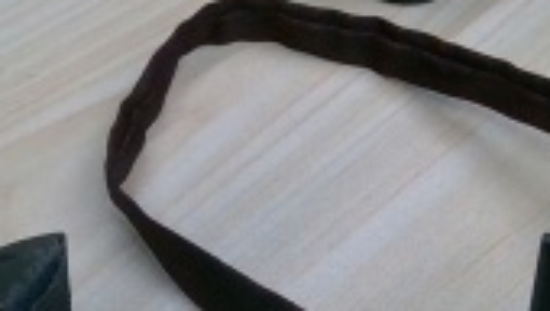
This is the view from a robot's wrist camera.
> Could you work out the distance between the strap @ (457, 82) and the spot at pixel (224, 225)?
7.4cm
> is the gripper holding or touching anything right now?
No, nothing is visibly held between the gripper's fingers.
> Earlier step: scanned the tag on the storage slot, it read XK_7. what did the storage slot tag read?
XK_7
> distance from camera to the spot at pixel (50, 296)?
8.6cm
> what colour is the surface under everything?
Pale beige, whitish wood tone
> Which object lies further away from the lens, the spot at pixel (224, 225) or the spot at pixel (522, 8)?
the spot at pixel (522, 8)
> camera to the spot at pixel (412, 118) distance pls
18.7cm
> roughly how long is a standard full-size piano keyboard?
About 1.2 metres
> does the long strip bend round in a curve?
Yes, it curves round on the left side of the view.
